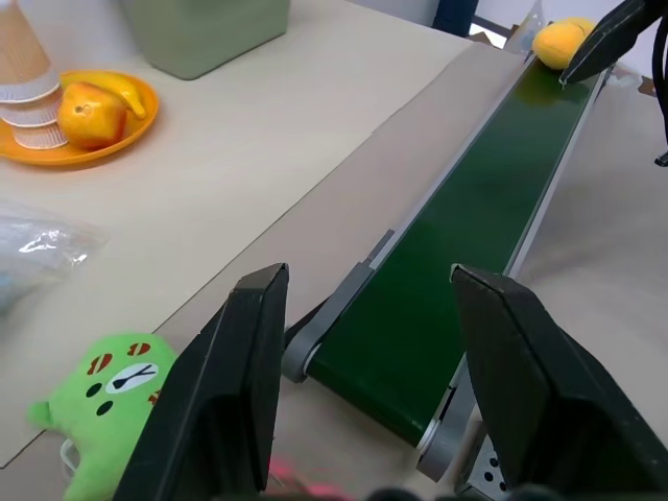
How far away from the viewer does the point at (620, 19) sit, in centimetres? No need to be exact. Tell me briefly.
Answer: The point at (620, 19) has a depth from the camera of 22 centimetres.
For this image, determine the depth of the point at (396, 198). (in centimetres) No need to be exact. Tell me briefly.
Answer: From the viewpoint of this photo, the point at (396, 198) is 46 centimetres away.
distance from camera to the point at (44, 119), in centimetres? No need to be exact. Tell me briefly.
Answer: In this image, the depth of the point at (44, 119) is roughly 44 centimetres.
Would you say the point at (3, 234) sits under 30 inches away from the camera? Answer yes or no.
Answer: yes
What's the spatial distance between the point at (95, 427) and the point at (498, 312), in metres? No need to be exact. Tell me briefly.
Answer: distance from the point at (95, 427) to the point at (498, 312) is roughly 0.26 metres
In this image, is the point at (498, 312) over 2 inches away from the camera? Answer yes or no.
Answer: yes
